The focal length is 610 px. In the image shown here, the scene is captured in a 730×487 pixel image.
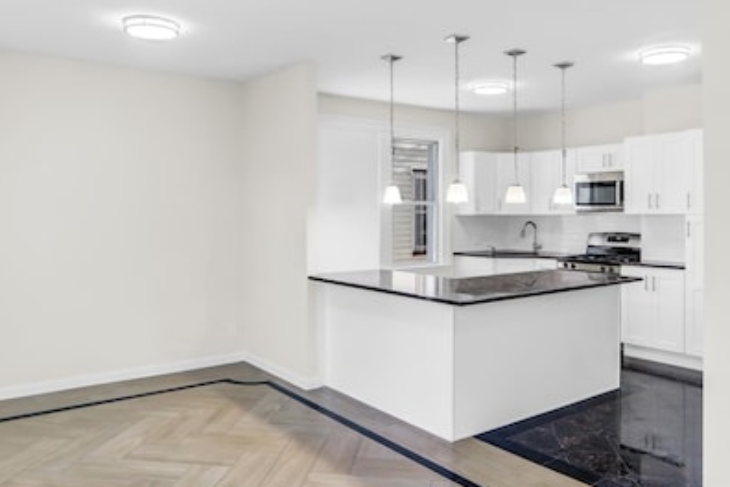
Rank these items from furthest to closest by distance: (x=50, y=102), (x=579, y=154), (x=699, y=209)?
(x=579, y=154), (x=699, y=209), (x=50, y=102)

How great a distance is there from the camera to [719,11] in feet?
8.66

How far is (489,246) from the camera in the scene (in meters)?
7.80

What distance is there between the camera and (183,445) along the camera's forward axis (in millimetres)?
3685

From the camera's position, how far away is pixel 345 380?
15.5 feet

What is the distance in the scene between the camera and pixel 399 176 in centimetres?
690

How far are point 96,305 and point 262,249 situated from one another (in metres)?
1.42

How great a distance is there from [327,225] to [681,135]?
133 inches

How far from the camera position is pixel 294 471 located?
11.1 feet

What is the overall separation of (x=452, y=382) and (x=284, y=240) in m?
1.87

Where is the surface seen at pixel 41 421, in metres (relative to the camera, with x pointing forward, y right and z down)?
(3.99, -2.15, 1.18)

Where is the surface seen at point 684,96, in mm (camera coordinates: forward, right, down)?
(5779, 2950, -1373)

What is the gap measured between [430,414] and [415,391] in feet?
0.58

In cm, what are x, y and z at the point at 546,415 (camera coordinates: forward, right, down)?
(436, 123, 117)

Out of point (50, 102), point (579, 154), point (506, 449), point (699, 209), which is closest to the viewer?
point (506, 449)

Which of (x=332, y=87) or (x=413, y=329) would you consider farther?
(x=332, y=87)

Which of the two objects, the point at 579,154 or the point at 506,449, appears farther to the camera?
the point at 579,154

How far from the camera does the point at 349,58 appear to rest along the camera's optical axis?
4.63 metres

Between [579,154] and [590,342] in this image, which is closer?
[590,342]

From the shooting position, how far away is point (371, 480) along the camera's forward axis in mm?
3278

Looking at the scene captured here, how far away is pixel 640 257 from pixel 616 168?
3.04 feet

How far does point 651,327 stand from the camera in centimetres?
583

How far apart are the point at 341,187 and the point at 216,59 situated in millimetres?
2084
